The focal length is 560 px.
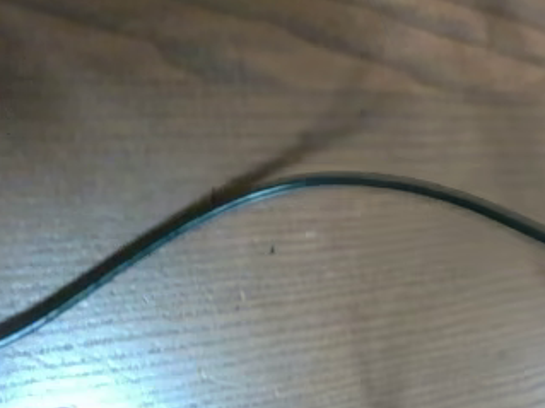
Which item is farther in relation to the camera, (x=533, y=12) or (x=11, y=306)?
(x=533, y=12)

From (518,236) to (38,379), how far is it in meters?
0.197

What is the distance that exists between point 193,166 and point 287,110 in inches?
1.49

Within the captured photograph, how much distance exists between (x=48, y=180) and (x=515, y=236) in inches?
7.36

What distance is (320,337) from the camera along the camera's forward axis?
0.686 ft

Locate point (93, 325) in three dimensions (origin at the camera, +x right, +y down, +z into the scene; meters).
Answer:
(-0.055, 0.038, 0.181)

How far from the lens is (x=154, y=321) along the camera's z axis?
188mm

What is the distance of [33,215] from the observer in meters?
0.173

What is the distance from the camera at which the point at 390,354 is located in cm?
22.1

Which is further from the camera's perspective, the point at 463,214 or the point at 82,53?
the point at 463,214

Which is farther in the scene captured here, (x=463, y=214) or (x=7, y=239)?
(x=463, y=214)

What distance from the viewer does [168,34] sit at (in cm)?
18.1

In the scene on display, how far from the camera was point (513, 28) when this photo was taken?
228 mm

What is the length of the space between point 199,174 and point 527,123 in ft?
0.479

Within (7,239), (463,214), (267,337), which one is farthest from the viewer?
(463,214)

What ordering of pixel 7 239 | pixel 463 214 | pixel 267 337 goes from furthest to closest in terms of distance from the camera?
pixel 463 214, pixel 267 337, pixel 7 239

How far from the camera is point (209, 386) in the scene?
19.6 centimetres

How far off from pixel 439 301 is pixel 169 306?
0.112m

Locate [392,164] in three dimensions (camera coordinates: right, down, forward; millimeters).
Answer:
(47, -15, 213)

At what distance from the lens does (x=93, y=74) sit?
0.175 metres

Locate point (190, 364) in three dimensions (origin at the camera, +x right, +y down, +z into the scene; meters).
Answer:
(-0.027, 0.055, 0.193)

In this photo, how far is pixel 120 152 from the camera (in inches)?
7.07

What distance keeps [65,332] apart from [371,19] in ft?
0.484
